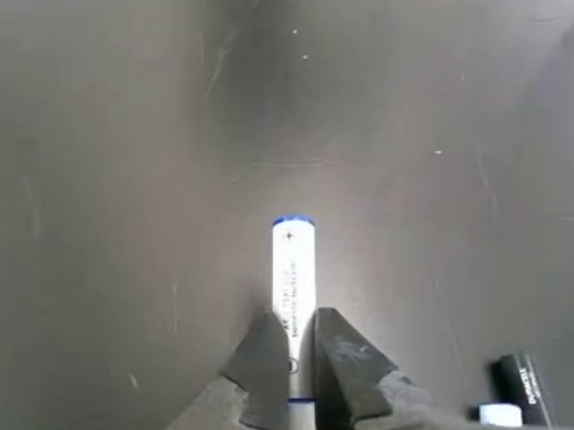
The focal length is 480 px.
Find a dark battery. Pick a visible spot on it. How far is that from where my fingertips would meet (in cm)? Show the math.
Where the fingertips would meet: at (279, 337), depth ≈ 10.9 cm
Dark battery: at (519, 375), depth ≈ 13.9 cm
Forward = object depth - fingertip depth = 13.9 - 10.9 = 3.0 cm
Right of the fingertips ≈ 7.3 cm
Down from the fingertips ≈ 1.6 cm
Straight-line distance = √(forward² + right² + down²) = √(3.0² + 7.3² + 1.6²) = 8.1 cm
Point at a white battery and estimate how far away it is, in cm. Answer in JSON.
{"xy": [292, 232], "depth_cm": 12.0}
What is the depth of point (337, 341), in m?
0.09
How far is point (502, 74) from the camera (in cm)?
18.9
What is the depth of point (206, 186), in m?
0.16
